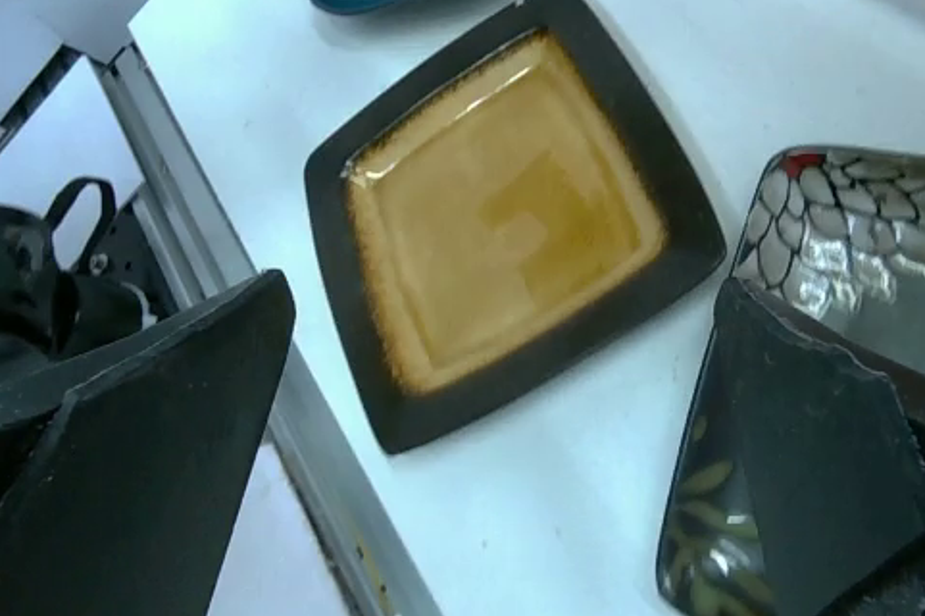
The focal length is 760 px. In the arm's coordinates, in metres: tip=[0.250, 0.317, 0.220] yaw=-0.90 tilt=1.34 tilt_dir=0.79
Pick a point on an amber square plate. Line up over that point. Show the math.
Amber square plate: at (508, 210)
Going straight down, the gripper lands at: (723, 422)
Gap right in the picture ≈ -0.104 m
Gap up in the picture ≈ 0.115 m
Picture right, in the arm's axes = (cos(yaw), sin(yaw)) = (cos(-0.90), sin(-0.90)) = (0.622, -0.783)
Picture up, in the arm's axes = (-sin(yaw), cos(yaw)) = (0.783, 0.622)
Move = gap right * picture right + gap up * picture up = -0.104 * (0.622, -0.783) + 0.115 * (0.783, 0.622) = (0.025, 0.153) m
Goal = tip + move = (0.250, 0.317) + (0.025, 0.153) = (0.275, 0.470) m
Distance to move = sqrt(0.025^2 + 0.153^2) = 0.155 m
Lined up before the move (within 0.02 m)? 0.155 >= 0.02, so no
